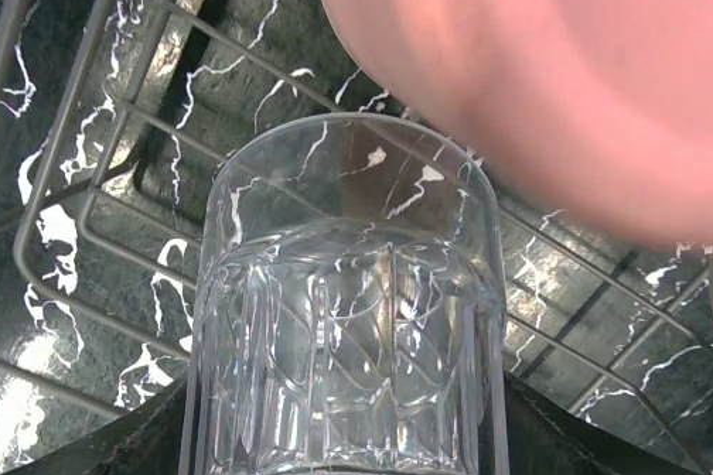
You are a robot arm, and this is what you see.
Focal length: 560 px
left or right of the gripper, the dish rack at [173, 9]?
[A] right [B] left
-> B
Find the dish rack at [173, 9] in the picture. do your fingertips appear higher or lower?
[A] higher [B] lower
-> B
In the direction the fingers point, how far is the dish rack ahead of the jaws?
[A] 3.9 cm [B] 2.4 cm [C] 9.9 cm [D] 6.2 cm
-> C
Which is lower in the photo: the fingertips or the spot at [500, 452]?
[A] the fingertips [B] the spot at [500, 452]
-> B
